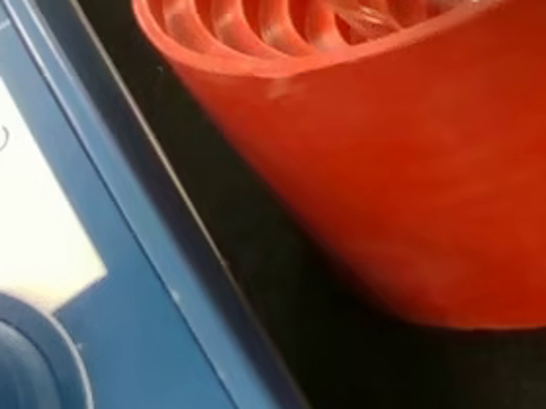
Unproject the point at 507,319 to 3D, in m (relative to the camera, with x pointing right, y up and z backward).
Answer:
(0.030, -0.015, -0.153)

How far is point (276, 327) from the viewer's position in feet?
0.582

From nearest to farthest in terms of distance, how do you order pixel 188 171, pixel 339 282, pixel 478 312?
pixel 478 312 → pixel 339 282 → pixel 188 171

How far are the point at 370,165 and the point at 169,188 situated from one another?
0.030 metres

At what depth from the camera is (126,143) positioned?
15.0cm

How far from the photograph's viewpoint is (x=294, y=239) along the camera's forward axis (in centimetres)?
18.9

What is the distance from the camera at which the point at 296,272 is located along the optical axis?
0.183 m

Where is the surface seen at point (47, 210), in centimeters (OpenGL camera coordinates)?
(-2.7, -0.1, -14.7)

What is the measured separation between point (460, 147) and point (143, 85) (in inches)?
4.92

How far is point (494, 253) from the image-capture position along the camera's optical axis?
144 millimetres

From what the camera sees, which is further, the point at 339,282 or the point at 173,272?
the point at 339,282

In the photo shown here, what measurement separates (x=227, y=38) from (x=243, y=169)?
50 millimetres

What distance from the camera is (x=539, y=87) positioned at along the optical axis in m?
0.126

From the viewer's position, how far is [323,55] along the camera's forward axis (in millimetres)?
130

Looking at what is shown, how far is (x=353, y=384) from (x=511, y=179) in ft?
0.138

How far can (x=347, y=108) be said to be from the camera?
0.132 metres

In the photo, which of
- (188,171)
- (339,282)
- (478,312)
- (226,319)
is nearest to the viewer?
(226,319)

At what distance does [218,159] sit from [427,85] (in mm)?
93

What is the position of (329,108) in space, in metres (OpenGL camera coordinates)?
(0.006, 0.011, -0.134)

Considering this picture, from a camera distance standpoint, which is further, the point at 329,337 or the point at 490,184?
the point at 329,337

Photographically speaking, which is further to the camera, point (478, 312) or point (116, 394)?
point (478, 312)

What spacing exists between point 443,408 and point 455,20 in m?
0.054

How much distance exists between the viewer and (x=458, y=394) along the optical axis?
0.151m
